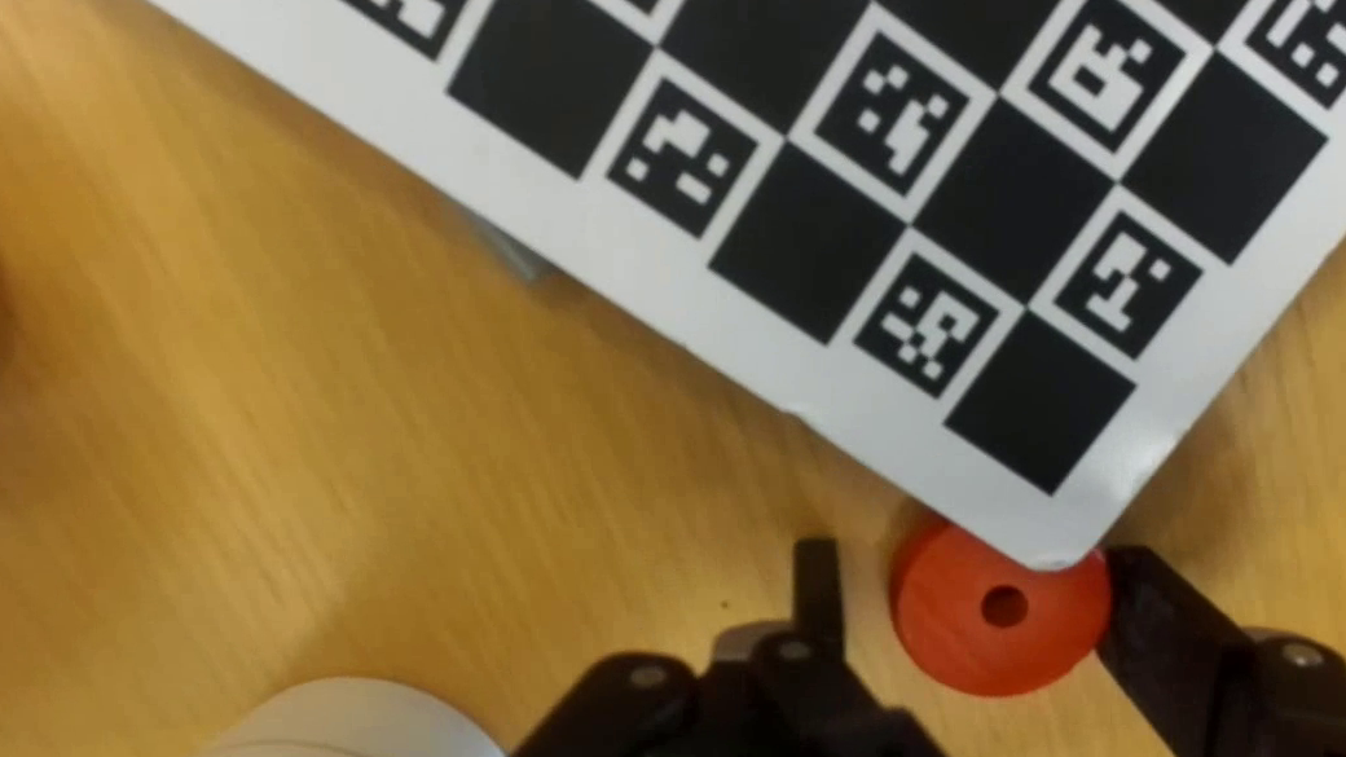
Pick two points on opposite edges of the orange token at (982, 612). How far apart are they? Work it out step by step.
Actual size: about 3.6 cm
Edges: (890, 595), (1102, 635)
Size in the image = sqrt((1102 - 890)^2 + (635 - 595)^2) = 216 px
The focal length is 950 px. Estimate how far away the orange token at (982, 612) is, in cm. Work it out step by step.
Depth = focal length * actual size / size in the image = 950 * 3.6 / 216 = 15.8 cm
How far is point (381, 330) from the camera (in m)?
0.156
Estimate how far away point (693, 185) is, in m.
0.128
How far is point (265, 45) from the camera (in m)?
0.122
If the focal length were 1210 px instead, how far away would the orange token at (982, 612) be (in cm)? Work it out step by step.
Depth = focal length * actual size / size in the image = 1210 * 3.6 / 216 = 20.2 cm
